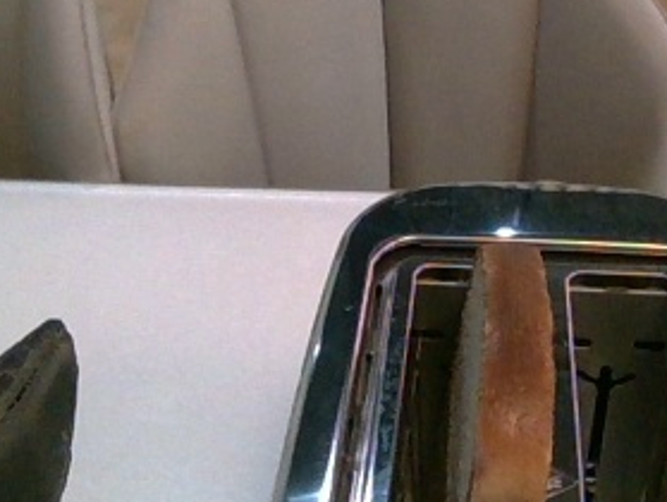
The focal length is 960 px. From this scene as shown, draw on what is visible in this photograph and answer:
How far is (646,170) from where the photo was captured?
2.676ft

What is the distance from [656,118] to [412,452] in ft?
1.91

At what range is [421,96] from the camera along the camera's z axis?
34.67 inches

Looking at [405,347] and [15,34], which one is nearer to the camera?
[405,347]

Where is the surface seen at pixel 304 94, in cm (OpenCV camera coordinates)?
(-2.6, -14.3, 86.1)

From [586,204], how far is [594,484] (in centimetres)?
12.4

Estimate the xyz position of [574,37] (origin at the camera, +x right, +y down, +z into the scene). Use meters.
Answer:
(0.214, -0.189, 0.818)

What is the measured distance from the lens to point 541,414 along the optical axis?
23.0 centimetres

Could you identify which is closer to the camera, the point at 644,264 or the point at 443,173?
the point at 644,264

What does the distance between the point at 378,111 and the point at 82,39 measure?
0.907ft

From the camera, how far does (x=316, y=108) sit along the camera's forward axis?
0.87 meters

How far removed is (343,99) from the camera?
2.865ft

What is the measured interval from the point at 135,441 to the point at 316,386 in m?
0.26

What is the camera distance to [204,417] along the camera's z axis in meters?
0.55

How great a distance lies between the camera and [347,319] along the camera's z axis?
0.32 meters

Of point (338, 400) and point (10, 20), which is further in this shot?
point (10, 20)

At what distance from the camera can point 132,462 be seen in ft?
1.73

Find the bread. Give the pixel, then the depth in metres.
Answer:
(503, 445), 0.228 metres

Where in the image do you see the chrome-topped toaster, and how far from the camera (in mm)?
(343, 350), 313 mm
